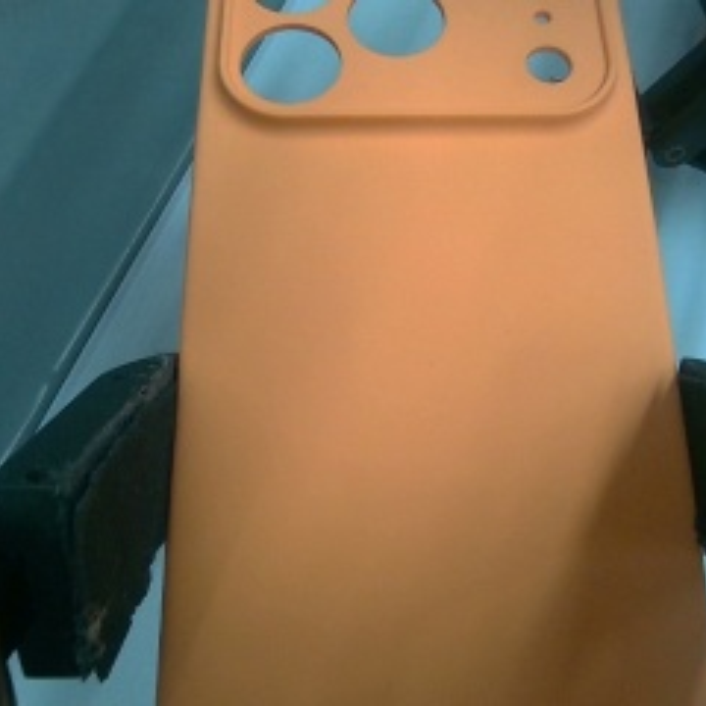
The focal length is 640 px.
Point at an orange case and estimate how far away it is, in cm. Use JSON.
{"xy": [433, 551], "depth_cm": 8.0}
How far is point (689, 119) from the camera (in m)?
0.148
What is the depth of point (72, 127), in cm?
17.9
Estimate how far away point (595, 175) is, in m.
0.092
